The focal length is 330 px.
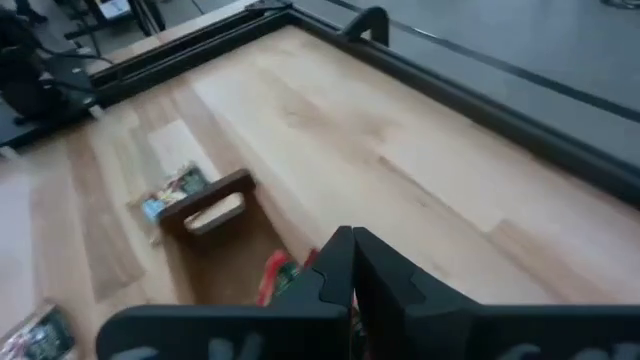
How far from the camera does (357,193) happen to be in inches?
11.02

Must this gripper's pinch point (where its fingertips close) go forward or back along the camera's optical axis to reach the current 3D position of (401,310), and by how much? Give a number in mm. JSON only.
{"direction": "back", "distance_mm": 50}

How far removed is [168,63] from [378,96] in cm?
30.0

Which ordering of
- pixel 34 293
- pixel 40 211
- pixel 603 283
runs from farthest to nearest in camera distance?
pixel 40 211 > pixel 34 293 > pixel 603 283

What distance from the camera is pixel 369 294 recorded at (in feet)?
0.265

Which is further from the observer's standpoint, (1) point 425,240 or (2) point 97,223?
(2) point 97,223

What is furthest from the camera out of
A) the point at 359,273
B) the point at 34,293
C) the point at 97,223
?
the point at 97,223

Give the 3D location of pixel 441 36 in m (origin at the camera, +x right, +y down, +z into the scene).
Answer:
(0.781, -0.953, 2.105)

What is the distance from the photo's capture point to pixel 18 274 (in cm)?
27.6

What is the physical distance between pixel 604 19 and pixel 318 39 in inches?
93.33

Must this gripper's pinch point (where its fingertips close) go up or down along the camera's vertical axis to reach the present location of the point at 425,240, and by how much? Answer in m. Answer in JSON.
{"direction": "down", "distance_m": 0.025}

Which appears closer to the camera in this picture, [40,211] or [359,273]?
[359,273]

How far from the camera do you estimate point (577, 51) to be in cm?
178.4

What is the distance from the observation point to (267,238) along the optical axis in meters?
0.251

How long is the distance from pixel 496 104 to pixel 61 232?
0.421 m

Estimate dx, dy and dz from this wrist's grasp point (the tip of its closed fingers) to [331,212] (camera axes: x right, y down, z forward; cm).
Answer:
(-0.2, 0.6, 16.2)

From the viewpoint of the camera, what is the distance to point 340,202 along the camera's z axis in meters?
0.277

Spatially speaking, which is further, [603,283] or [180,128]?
[180,128]

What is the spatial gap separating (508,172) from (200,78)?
39.5cm

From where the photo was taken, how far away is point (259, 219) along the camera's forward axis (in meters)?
0.246

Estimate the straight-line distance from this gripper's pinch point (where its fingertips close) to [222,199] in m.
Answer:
0.149

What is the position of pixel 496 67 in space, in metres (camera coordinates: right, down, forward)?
(0.988, -0.652, 1.823)

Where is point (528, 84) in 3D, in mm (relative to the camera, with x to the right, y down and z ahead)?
(1078, -512, 1679)

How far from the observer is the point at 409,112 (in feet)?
1.106

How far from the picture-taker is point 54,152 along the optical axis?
0.385 meters

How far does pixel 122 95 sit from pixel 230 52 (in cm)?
16.2

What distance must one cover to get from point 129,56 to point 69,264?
1.234 feet
